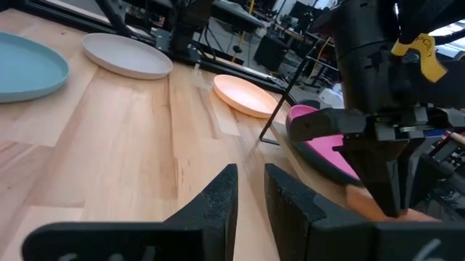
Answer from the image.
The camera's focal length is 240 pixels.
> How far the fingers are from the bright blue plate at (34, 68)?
412 mm
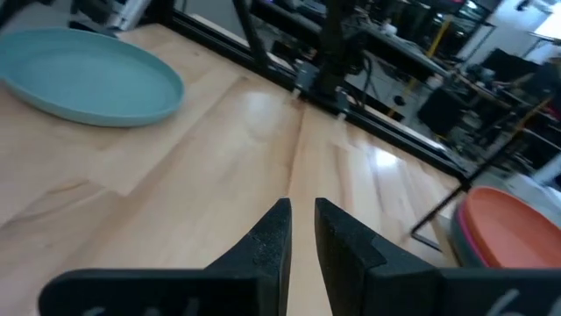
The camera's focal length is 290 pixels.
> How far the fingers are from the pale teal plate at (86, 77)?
340 mm
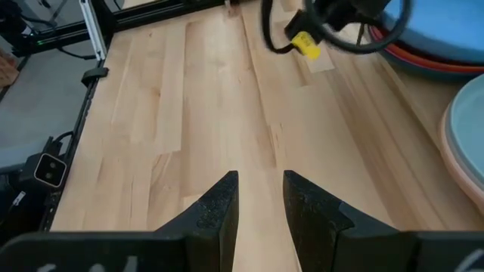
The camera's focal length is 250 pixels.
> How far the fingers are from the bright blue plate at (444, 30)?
357 mm
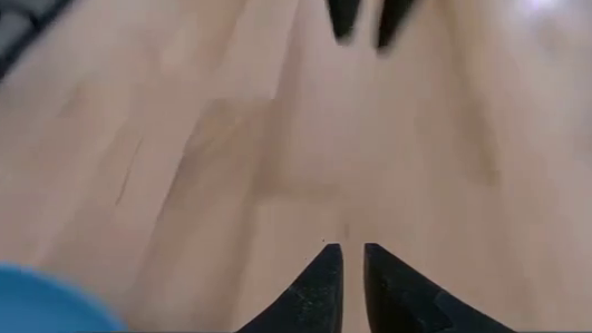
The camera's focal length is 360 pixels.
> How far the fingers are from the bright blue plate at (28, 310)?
135 mm
